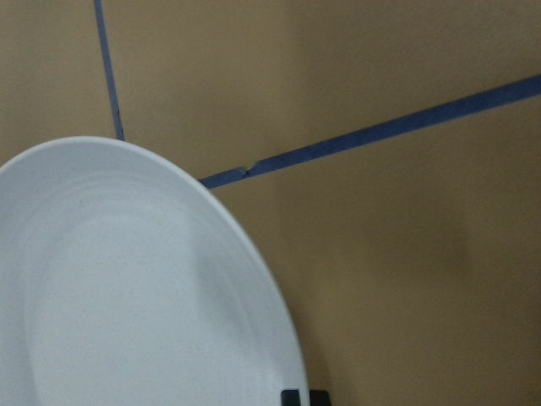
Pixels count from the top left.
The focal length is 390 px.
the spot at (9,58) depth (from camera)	45.5 centimetres
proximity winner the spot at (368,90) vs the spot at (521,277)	The spot at (521,277)
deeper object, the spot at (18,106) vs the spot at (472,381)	The spot at (18,106)
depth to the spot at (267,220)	27.8 centimetres
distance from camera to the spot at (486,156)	20.7 centimetres
